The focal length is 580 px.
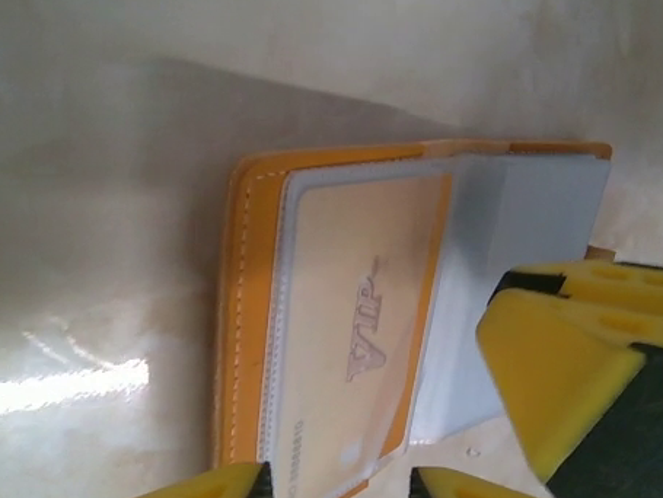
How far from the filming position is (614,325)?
0.123m

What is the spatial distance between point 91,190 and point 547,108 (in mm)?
140

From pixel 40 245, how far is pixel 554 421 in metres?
0.105

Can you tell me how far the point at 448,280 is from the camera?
160 millimetres

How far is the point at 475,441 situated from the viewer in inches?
8.99

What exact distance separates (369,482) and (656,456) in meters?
0.104

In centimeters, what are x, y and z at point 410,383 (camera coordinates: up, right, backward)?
(-4.0, 2.3, -16.8)

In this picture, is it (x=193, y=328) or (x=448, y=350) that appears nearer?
(x=193, y=328)

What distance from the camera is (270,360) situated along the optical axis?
0.130 m

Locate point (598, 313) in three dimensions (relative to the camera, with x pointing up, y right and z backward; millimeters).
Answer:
(-14, 59, -125)

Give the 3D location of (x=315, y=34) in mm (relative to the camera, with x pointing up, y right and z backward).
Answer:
(45, -3, -123)

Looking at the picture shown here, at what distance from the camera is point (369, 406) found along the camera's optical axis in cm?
16.0

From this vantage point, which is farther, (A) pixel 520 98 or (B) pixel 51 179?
(A) pixel 520 98

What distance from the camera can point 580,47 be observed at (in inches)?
7.21

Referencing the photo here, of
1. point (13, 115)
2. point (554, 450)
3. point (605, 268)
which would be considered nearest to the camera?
point (13, 115)

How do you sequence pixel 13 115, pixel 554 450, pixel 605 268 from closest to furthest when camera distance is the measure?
pixel 13 115
pixel 554 450
pixel 605 268

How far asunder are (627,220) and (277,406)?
0.186 metres

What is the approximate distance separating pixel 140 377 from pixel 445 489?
7.3cm

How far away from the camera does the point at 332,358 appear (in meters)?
0.143

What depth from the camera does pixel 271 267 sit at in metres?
0.123

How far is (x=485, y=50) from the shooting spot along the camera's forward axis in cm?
15.7

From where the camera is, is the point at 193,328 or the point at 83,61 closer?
the point at 83,61

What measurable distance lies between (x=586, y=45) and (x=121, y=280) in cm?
15.9
